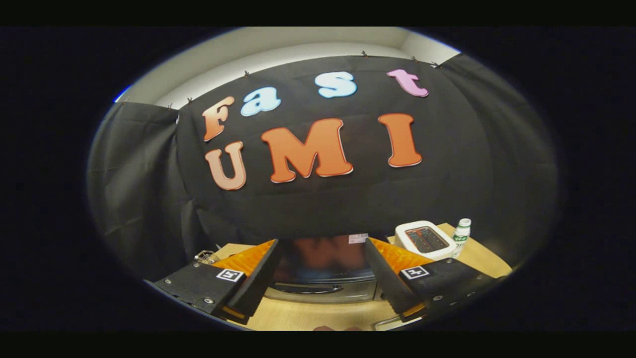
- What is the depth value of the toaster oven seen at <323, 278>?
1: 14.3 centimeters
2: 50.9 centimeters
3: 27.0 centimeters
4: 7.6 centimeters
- 3
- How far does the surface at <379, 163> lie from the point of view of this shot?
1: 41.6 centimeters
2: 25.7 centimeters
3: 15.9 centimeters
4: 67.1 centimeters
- 4
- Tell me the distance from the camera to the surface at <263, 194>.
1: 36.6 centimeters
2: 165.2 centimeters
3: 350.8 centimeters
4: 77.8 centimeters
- 4
